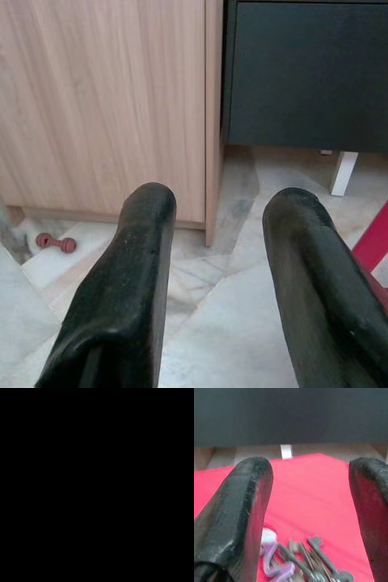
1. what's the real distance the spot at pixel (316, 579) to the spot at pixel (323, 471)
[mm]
159mm.
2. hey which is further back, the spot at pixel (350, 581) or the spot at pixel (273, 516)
The spot at pixel (273, 516).
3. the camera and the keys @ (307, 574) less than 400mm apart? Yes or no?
Yes.
